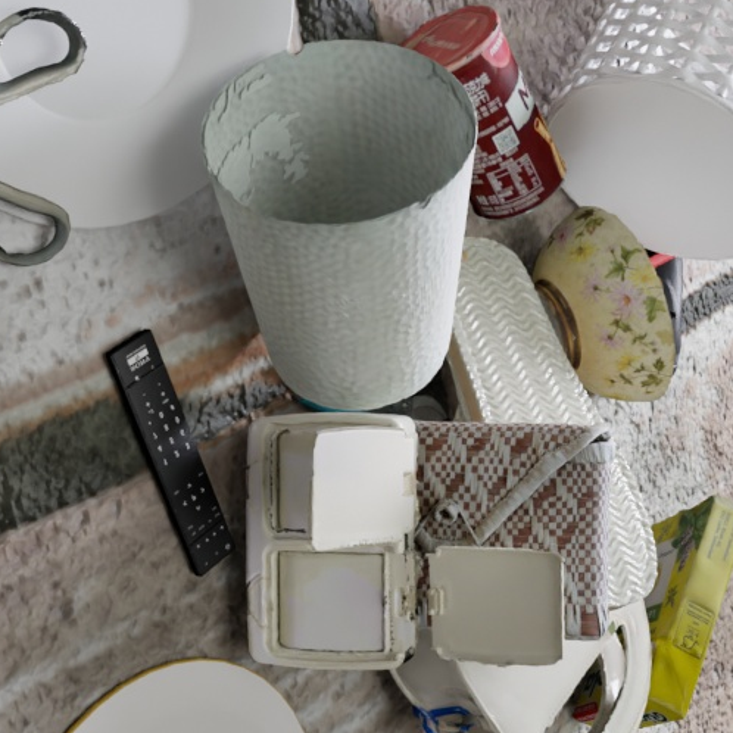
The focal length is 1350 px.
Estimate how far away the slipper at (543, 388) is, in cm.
86.8
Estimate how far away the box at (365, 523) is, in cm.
71.7
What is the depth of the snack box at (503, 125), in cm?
87.0
